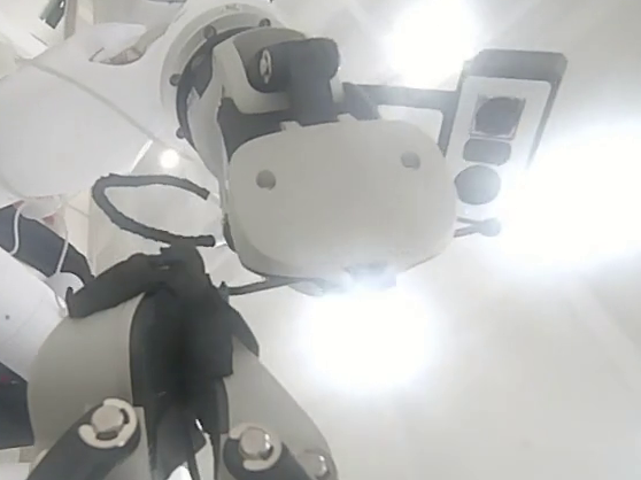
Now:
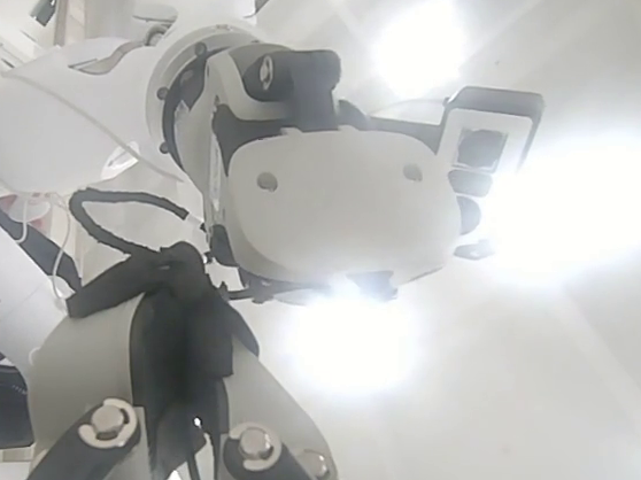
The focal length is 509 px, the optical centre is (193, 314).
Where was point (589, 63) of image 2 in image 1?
[607, 50]
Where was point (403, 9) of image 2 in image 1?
[414, 1]
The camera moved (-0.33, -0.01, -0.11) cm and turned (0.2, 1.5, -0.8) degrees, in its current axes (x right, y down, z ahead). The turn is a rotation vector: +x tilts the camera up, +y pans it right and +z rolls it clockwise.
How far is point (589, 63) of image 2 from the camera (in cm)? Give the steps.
In image 1: (607, 50)
Lens distortion: small
With the camera's turn undone = (607, 50) rotated by (-0.2, -1.5, 0.8) degrees = (588, 63)
Disparity in x = 588 - 589 = -1 px, too small to triangulate
Estimated depth ~ 448.7 cm
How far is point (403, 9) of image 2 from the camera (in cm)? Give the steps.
In image 1: (414, 1)
Lens distortion: small
With the camera's turn undone = (414, 1) rotated by (-0.2, -1.5, 0.8) degrees = (402, 10)
Disparity in x = 402 - 403 = -1 px, too small to triangulate
Estimated depth ~ 577.5 cm
